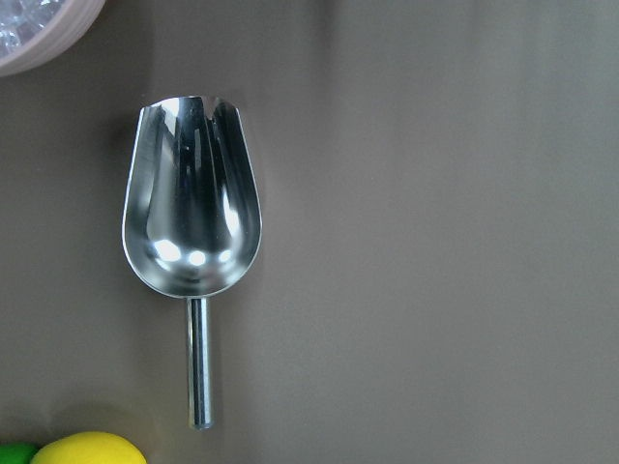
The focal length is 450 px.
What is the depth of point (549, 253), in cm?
37.1
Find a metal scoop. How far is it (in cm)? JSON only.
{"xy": [191, 222], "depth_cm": 32.6}
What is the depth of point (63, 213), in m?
0.35
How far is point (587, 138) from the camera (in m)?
0.36
